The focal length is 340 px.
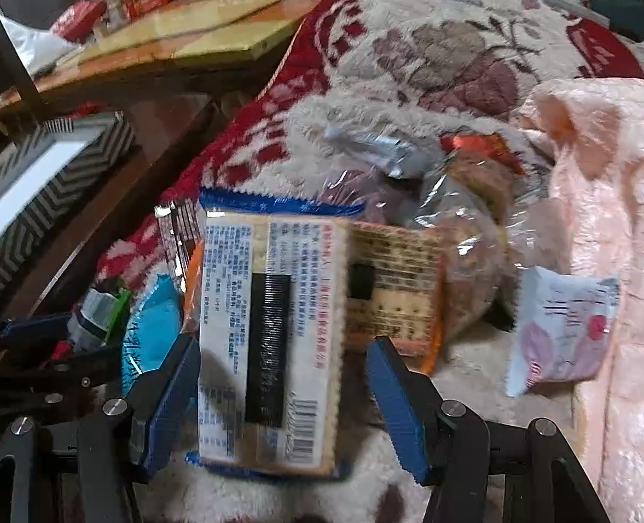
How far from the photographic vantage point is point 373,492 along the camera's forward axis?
0.123 metres

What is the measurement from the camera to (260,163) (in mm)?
257

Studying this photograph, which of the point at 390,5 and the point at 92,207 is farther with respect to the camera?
the point at 390,5

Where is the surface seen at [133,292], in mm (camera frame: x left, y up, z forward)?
(118, -20, 188)

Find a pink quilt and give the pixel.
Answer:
(642, 288)

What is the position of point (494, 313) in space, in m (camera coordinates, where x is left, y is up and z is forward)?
(-0.099, -0.029, 0.174)

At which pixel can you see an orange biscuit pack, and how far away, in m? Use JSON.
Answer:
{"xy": [396, 294], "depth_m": 0.142}

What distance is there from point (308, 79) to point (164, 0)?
2100 millimetres

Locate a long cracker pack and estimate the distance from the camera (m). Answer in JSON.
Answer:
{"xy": [276, 343], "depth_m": 0.120}

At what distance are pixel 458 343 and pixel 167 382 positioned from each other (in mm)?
140

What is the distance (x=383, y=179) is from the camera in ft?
0.590

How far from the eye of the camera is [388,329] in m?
0.140

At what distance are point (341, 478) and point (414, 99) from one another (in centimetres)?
36.0

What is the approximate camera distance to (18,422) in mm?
52

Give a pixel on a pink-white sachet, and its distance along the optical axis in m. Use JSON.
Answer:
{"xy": [560, 332], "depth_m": 0.129}

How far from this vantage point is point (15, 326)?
0.136 m

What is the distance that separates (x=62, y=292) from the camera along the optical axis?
0.197m

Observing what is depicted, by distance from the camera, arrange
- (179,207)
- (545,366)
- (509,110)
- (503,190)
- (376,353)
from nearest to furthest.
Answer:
(376,353)
(545,366)
(503,190)
(179,207)
(509,110)

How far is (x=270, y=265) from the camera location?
123mm

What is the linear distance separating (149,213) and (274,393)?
0.214 meters

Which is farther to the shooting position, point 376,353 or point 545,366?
point 545,366
